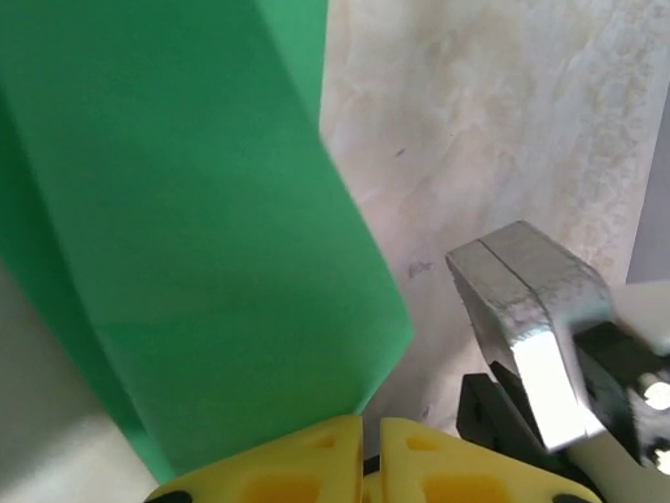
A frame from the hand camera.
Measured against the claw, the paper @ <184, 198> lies left.
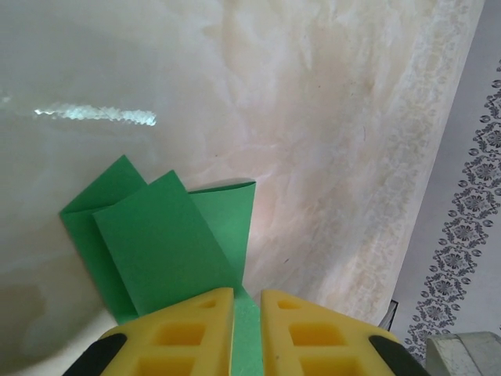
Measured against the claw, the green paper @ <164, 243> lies left.
